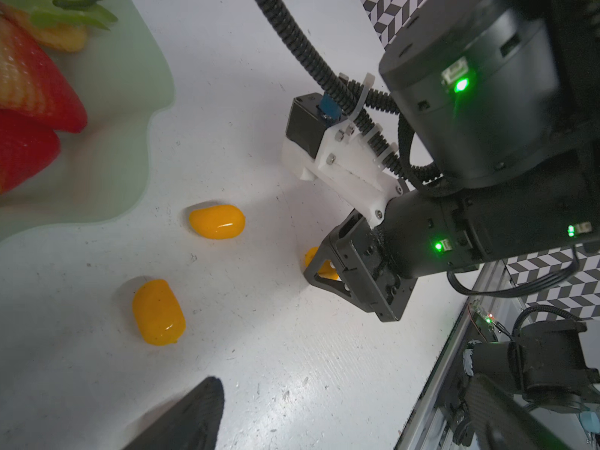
Input: How far is pixel column 167, row 240 located from pixel column 521, row 132? Report lengths in centimeters. Tell me briefly.
Output: 20.9 cm or so.
Input: What depth does the camera see pixel column 365, row 375 at? Report lengths in centimeters. Tell me briefly.
Output: It's roughly 24.6 cm from the lens.
Input: I'm wondering how far pixel column 302, row 370 is from pixel column 42, row 435. Report lengths in centimeters. Tell me briefly.
Output: Best guess: 15.2 cm.
